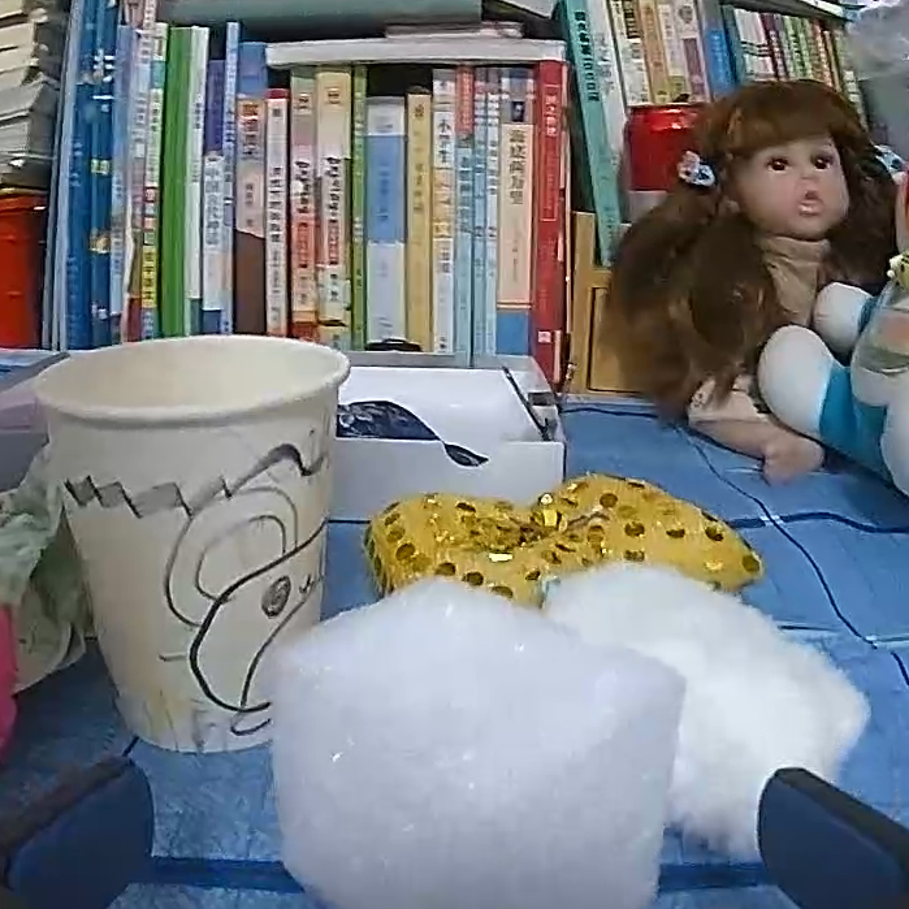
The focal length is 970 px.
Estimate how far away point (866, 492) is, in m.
0.436
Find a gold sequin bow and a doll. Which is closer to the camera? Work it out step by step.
Gold sequin bow: at (562, 535), depth ≈ 27.7 cm
Doll: at (777, 255), depth ≈ 52.6 cm
Comparison: 27.7 < 52.6
Answer: gold sequin bow
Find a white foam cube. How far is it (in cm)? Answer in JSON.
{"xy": [471, 749], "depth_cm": 12.8}
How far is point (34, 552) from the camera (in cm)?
21.3
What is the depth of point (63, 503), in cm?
21.2
